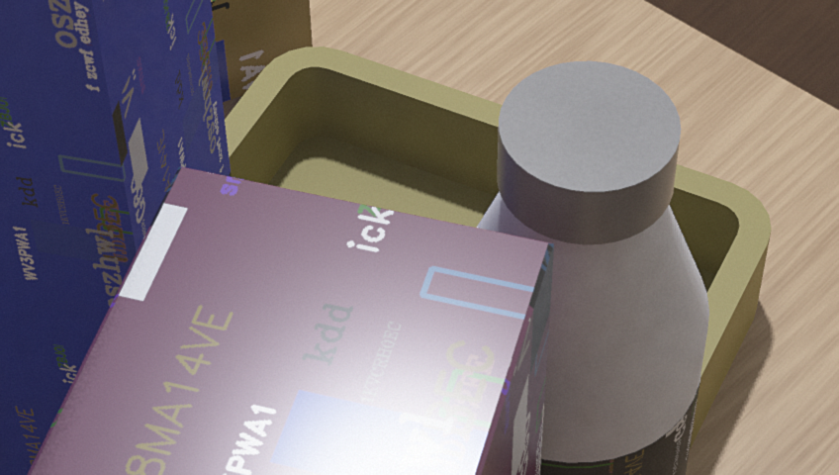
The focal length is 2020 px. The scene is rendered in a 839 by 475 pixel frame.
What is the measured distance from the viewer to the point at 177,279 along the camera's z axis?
0.308m

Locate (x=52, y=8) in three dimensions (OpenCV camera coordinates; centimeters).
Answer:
(-5.8, -3.6, 32.1)

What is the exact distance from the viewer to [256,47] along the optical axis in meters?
0.544

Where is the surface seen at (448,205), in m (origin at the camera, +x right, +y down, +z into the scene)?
(0.008, -0.008, 0.525)

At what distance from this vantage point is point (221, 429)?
29.0 cm

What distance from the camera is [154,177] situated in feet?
1.206

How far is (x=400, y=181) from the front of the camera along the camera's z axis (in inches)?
20.88

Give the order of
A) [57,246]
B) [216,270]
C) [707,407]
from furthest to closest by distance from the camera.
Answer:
[707,407] > [57,246] > [216,270]

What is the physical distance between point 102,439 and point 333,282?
1.70 inches

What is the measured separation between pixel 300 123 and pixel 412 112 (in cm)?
3.4

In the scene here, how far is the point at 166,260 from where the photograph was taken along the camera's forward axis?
0.310 metres

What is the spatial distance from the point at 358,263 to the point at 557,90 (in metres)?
0.052

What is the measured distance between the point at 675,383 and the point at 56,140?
0.380 ft

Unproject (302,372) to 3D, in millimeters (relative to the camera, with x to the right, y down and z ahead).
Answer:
(-17, 20, 296)

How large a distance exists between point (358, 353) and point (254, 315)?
0.68 inches

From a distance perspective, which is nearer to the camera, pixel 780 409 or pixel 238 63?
pixel 780 409

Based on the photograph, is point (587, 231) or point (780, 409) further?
point (780, 409)

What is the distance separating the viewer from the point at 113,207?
356 mm

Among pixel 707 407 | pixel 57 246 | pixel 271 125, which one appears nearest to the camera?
pixel 57 246

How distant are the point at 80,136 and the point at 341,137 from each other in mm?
199

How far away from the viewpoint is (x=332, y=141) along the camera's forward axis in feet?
1.773

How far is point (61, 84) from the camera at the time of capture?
334mm
